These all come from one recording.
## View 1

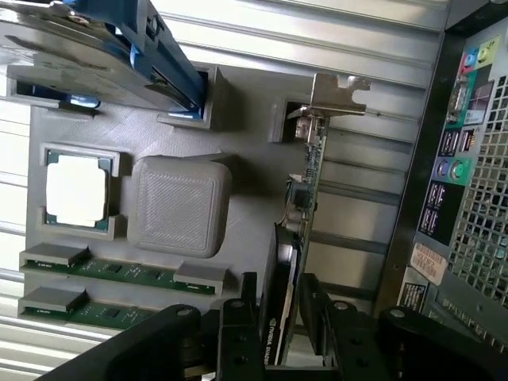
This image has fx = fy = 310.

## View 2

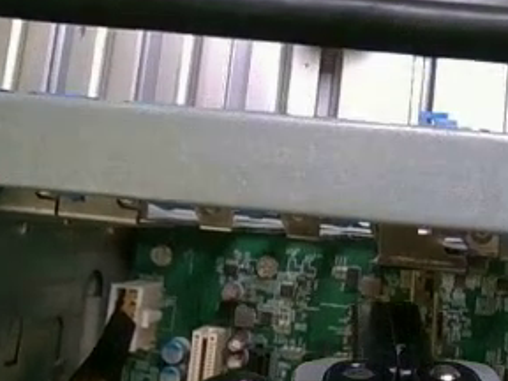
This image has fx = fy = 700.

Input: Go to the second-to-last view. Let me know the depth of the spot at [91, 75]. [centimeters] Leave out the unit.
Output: 13.5
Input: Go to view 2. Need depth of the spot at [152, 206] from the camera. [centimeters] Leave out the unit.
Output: 16.5
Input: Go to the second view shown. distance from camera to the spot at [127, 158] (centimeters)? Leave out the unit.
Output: 12.1
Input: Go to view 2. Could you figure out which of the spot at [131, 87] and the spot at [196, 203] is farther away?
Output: spot at [131, 87]
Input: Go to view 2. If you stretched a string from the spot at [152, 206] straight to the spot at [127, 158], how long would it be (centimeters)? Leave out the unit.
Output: 4.5
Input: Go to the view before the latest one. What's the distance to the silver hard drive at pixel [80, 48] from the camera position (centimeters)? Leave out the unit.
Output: 9.3
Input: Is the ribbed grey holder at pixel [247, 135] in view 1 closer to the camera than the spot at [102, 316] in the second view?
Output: yes
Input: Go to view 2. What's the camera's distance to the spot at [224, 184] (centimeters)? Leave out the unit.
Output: 11.8
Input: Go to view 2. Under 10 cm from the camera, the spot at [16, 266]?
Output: no
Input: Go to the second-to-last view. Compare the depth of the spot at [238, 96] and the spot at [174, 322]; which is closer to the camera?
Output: spot at [174, 322]
